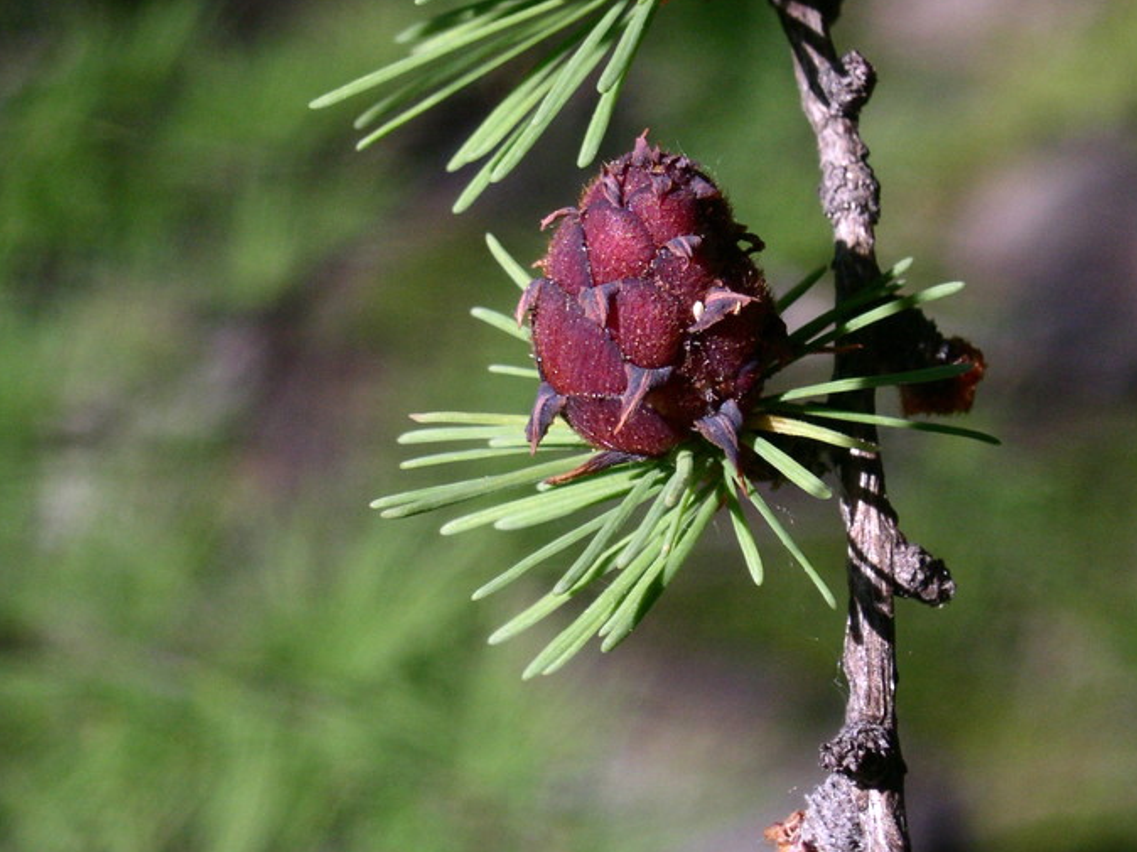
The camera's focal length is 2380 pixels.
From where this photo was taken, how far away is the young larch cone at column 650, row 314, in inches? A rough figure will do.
5 in

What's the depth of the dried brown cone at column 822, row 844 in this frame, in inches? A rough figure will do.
5 in

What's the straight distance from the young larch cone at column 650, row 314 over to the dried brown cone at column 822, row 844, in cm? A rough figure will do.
3 cm

